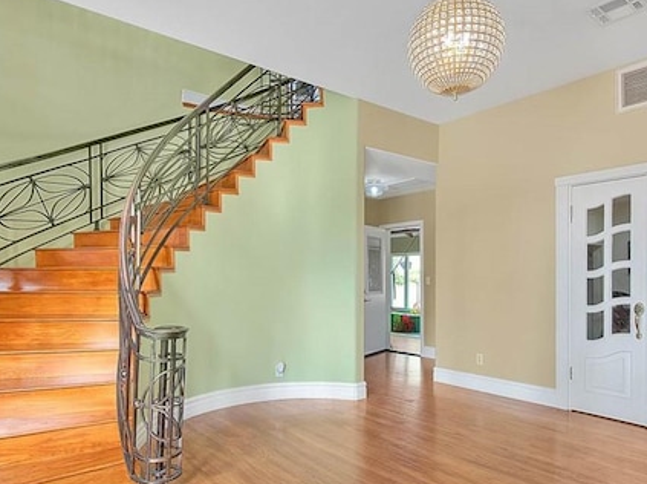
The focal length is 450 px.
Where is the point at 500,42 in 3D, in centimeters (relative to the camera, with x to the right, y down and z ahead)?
(82, -94, 230)

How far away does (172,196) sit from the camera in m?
3.86

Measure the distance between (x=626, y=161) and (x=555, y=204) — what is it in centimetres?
65

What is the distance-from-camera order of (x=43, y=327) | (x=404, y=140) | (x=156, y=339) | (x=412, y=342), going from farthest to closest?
(x=412, y=342) > (x=404, y=140) > (x=43, y=327) > (x=156, y=339)

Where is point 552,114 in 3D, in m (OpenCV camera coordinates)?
(2.21, -1.23, 4.74)

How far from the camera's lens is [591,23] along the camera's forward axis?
11.7ft

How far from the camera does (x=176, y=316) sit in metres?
3.77

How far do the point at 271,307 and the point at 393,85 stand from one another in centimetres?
247

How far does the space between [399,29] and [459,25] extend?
139 centimetres

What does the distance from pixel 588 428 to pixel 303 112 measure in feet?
13.0

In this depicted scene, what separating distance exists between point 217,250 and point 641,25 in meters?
3.72

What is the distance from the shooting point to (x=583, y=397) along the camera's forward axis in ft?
14.3

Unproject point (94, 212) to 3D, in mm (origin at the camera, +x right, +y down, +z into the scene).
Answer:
(-2465, -314, 4583)

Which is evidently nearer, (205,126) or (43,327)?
(43,327)

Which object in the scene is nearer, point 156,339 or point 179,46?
point 156,339

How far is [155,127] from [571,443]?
4.83 metres

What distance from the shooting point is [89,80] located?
4.72 meters

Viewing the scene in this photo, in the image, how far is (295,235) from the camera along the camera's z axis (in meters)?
4.77

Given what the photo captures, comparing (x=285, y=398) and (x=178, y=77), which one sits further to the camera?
(x=178, y=77)

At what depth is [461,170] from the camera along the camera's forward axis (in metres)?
5.48

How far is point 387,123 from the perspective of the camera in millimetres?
5141

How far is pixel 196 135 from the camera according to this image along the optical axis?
4.10 meters

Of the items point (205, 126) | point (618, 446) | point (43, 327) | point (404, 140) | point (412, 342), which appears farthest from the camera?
point (412, 342)
